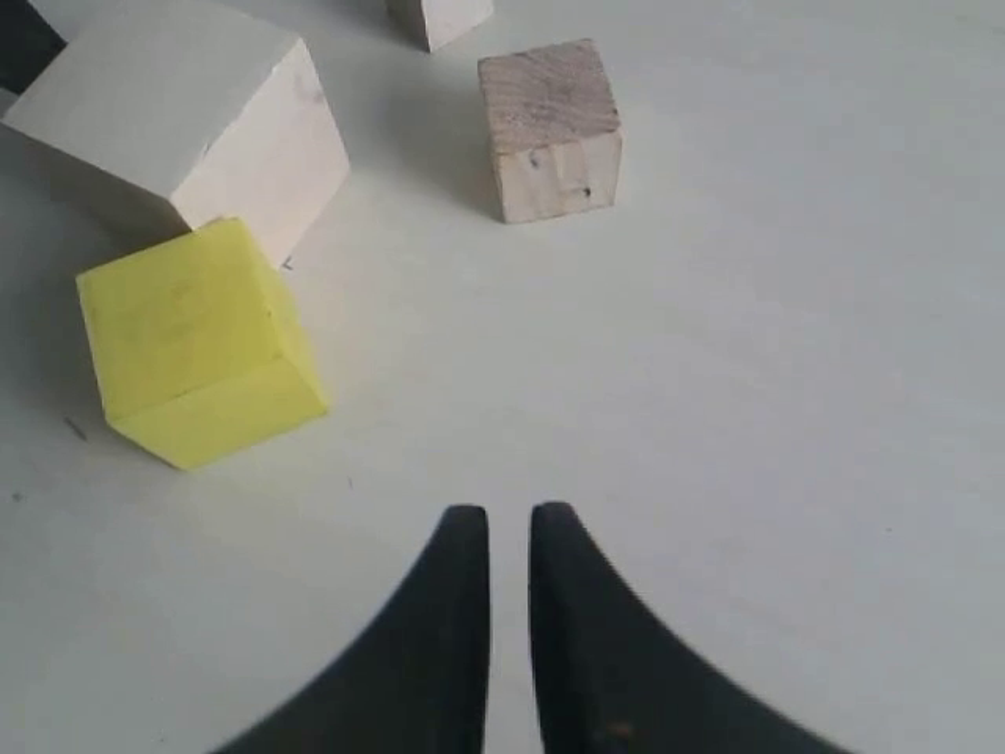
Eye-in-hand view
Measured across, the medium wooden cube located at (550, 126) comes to 5.0 centimetres.
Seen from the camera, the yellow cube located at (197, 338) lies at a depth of 25.7 centimetres.
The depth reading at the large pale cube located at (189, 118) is 27.0 centimetres.
